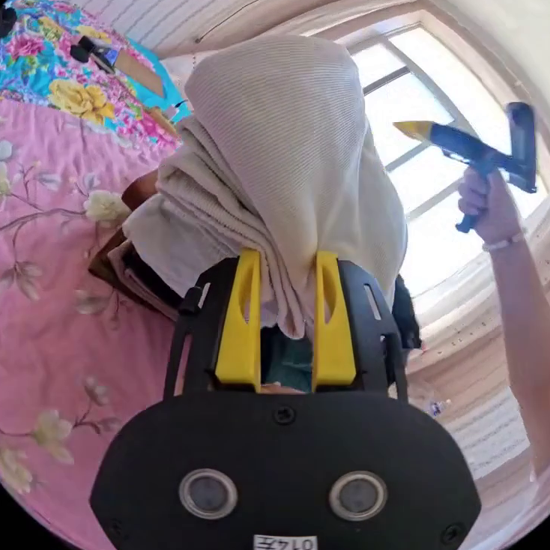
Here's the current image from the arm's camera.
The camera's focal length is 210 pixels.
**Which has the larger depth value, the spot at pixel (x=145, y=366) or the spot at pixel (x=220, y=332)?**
spot at pixel (x=145, y=366)

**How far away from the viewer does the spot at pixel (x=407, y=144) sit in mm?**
1157

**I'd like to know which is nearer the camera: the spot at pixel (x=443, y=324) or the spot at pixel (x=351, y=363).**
spot at pixel (x=351, y=363)

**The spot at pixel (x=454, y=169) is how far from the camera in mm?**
1047

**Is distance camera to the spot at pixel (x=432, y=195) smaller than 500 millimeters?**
no

